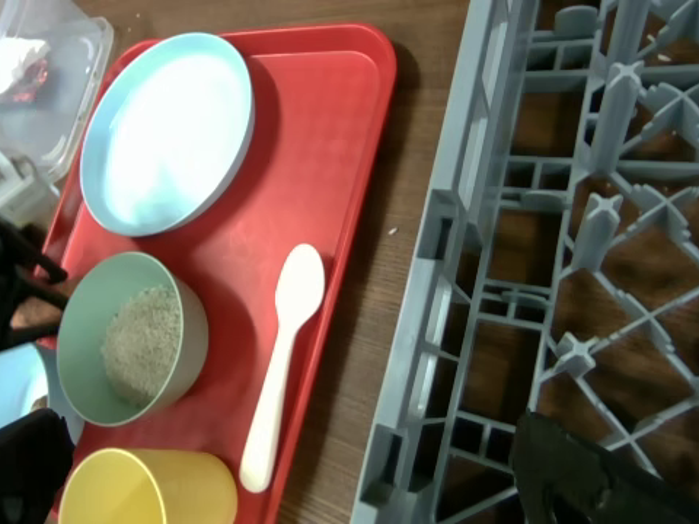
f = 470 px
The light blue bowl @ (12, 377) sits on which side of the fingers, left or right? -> left
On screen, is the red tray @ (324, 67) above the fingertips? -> yes
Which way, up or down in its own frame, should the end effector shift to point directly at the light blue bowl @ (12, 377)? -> down
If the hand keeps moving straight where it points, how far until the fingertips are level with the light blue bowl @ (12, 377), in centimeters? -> 25.1 centimeters
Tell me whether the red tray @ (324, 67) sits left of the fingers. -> no
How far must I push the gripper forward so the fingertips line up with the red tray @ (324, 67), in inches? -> 12.3 inches
